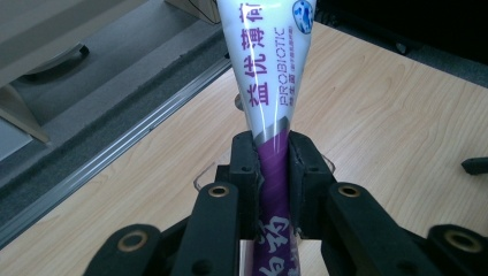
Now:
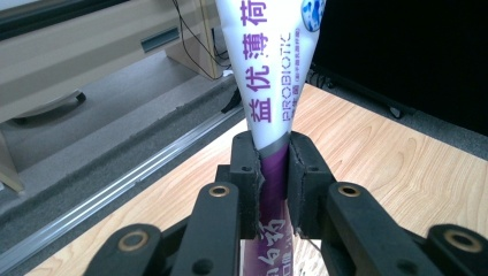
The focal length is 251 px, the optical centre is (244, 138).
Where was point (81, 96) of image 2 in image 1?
[84, 49]
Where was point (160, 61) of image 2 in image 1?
[158, 7]
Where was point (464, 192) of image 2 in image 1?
[440, 108]
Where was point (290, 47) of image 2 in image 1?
moved
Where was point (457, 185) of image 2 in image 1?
[435, 103]
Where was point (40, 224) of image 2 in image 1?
[71, 169]
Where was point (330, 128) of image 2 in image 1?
[327, 59]
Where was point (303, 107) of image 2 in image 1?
hidden
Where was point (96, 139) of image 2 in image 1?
[106, 91]
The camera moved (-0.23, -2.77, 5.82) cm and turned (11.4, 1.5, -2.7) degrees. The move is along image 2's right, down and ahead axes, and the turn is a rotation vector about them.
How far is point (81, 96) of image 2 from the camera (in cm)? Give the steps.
Same point in image 1: (84, 49)
Lens distortion: small
With the camera's turn undone = (84, 49) rotated by (-11.4, -1.5, 2.7) degrees = (86, 94)
Disparity in x = 86 − 81 = 5 px, too small to triangulate
Depth by eye ≈ 159.4 cm
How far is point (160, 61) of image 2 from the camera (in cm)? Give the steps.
Same point in image 1: (158, 7)
Lens distortion: small
With the camera's turn undone = (158, 7) rotated by (-11.4, -1.5, 2.7) degrees = (162, 61)
Disparity in x = 162 − 160 = 2 px, too small to triangulate
Depth by eye ≈ 187.8 cm
